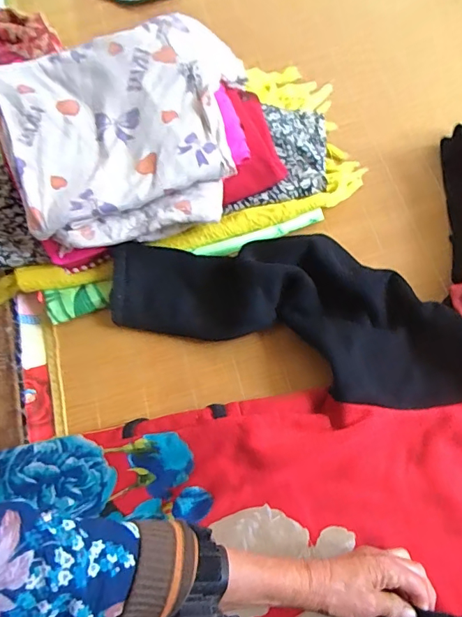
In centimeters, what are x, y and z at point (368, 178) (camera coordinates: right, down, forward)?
(20.0, -16.9, 64.8)

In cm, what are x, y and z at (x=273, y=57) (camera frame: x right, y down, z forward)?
(8.4, -36.6, 79.3)

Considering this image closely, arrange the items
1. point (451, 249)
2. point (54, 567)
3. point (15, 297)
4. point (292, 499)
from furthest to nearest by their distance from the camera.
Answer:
1. point (15, 297)
2. point (451, 249)
3. point (292, 499)
4. point (54, 567)

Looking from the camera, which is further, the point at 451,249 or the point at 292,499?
the point at 451,249

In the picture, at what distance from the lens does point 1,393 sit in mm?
560

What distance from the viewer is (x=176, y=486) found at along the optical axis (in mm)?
457

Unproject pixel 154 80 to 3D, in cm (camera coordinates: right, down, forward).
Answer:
(-6.8, -23.3, 58.7)

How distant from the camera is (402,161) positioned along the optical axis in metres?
0.651

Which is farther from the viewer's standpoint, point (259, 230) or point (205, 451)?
point (259, 230)

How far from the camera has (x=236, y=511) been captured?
437 mm

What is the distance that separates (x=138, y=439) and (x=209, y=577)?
19.7cm

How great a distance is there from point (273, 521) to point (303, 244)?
304mm

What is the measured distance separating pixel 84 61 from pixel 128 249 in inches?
7.90

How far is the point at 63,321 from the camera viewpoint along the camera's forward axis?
596 millimetres

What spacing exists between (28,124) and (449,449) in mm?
575

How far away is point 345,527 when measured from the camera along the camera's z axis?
404mm

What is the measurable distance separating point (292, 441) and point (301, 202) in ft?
1.024

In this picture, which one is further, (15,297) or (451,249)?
(15,297)

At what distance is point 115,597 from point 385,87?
0.746 meters

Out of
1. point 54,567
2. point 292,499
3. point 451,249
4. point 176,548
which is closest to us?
point 54,567

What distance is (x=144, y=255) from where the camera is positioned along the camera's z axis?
58.8cm

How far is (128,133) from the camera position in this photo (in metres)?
0.573

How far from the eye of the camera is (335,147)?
68.0cm
